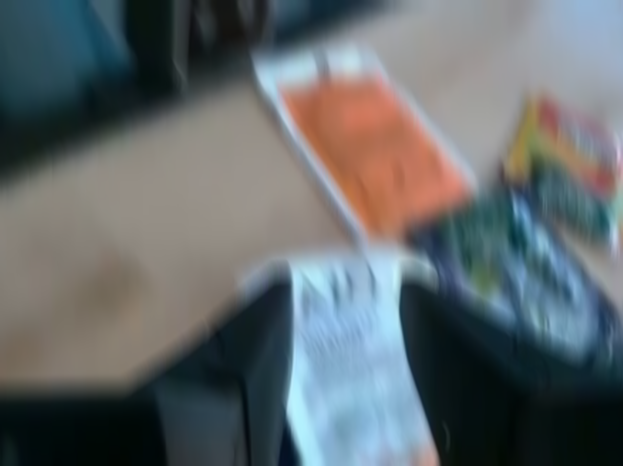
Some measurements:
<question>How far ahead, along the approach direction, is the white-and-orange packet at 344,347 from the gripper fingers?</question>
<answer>~1.0cm</answer>
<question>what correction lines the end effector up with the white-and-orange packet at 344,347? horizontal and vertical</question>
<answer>0.1cm to the left, 2.4cm down</answer>
